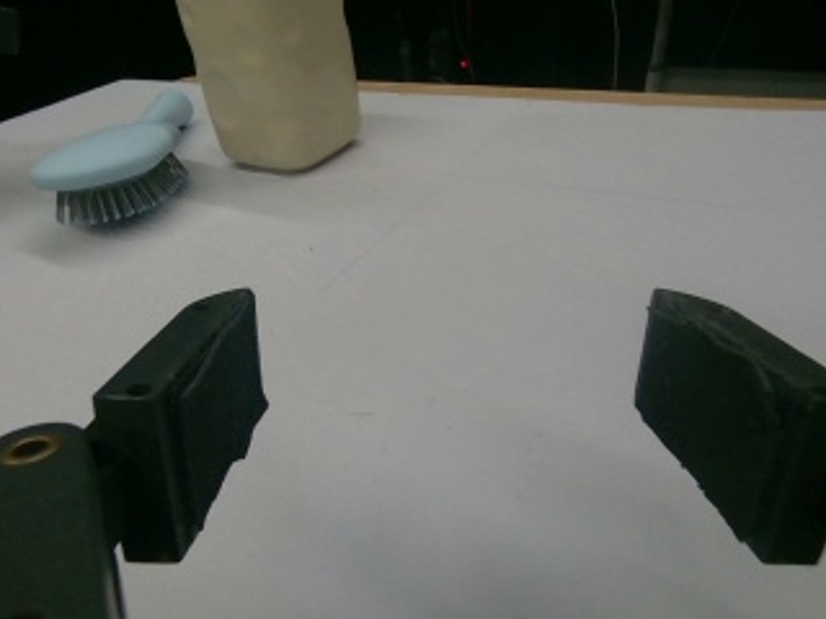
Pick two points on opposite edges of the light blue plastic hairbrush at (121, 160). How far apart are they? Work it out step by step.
Physical size ≈ 5.4 cm
Opposite edges: (105, 130), (148, 209)
Apparent size = √((148 − 105)² + (209 − 130)²) = 90 px
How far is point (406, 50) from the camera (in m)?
1.814
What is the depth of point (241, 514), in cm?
16.1
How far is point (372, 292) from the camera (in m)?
0.245
